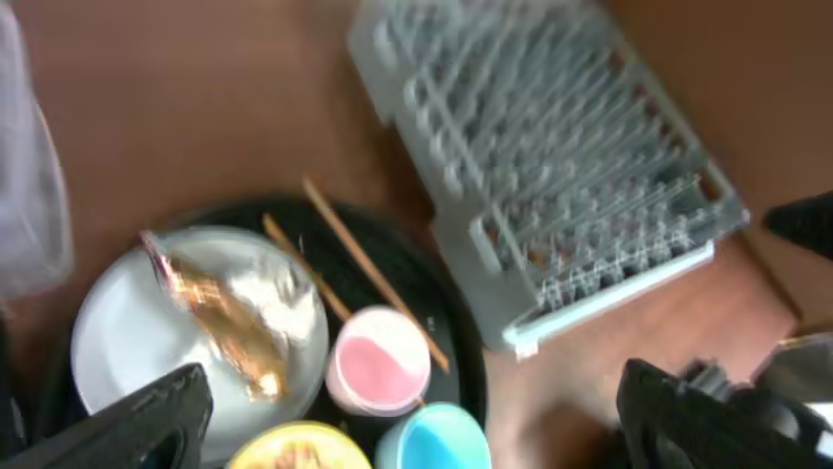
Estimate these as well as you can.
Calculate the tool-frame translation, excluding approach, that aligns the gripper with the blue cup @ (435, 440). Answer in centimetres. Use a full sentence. In gripper coordinates, pointing the fingers straight at the blue cup @ (435, 440) calls for a shift of 1.5 cm right and 23.7 cm down.
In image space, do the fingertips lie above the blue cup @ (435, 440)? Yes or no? Yes.
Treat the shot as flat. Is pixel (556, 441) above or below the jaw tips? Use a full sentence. Pixel (556, 441) appears below the jaw tips in the shot.
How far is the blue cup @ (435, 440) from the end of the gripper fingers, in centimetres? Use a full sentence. Distance from the claw tips to the blue cup @ (435, 440) is estimated at 29.2 cm.
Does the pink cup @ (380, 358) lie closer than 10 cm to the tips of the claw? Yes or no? No.
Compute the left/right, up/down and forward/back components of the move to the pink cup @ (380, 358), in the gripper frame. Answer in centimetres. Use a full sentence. Measured from the fingertips in the gripper's own frame, the pink cup @ (380, 358) lies 3.0 cm left, 17.2 cm down and 19.6 cm forward.
